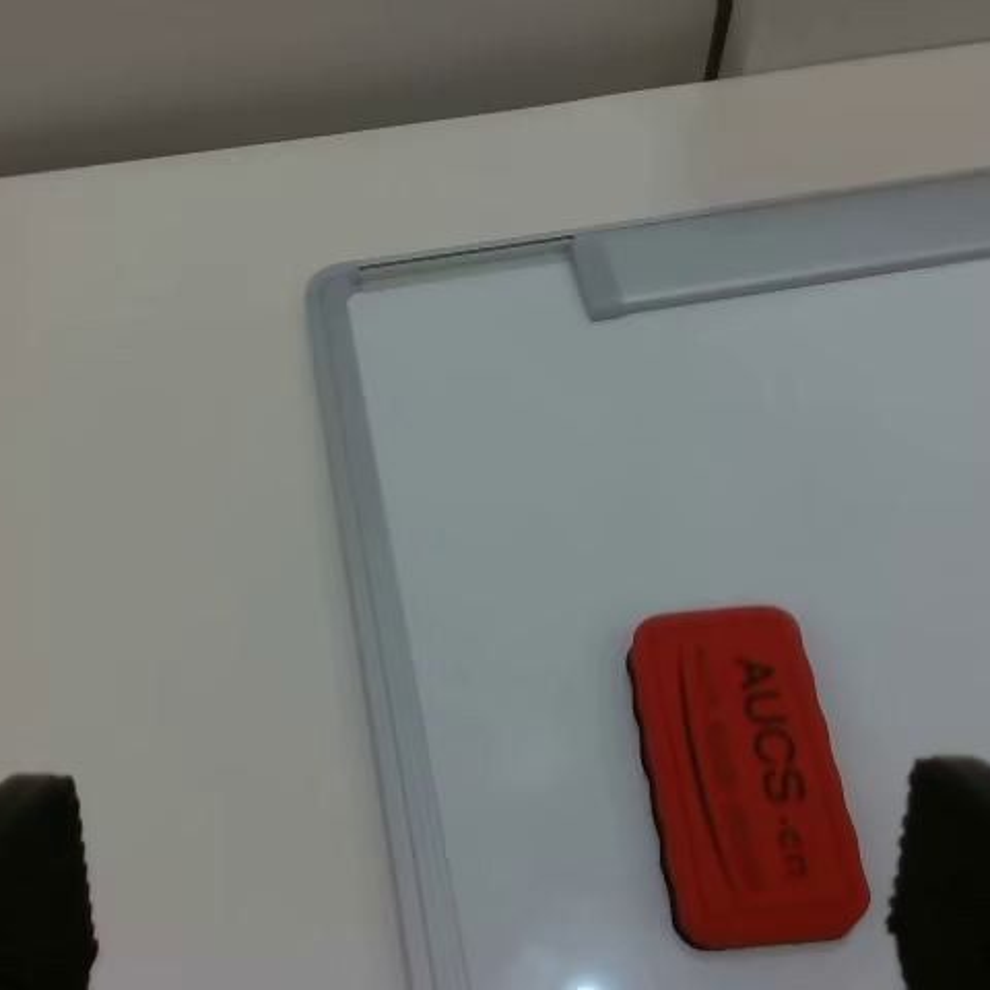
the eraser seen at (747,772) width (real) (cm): 5
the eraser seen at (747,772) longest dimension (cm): 10
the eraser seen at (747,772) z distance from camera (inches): 15
